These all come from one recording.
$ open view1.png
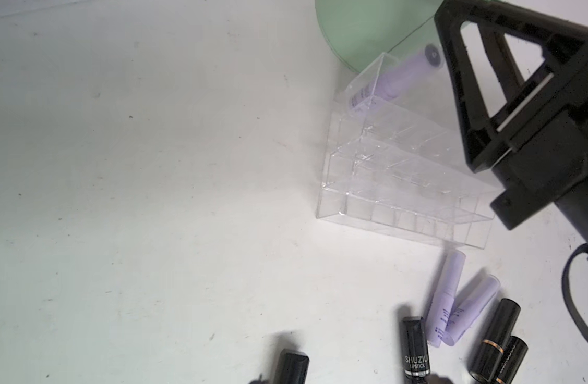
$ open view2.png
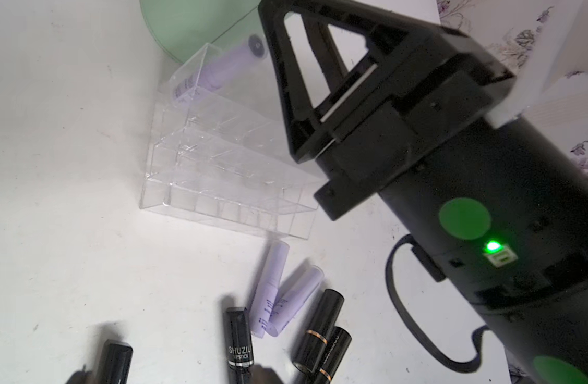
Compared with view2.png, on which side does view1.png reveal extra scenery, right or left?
left
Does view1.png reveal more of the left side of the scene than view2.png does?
yes
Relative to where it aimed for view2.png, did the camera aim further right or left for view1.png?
left
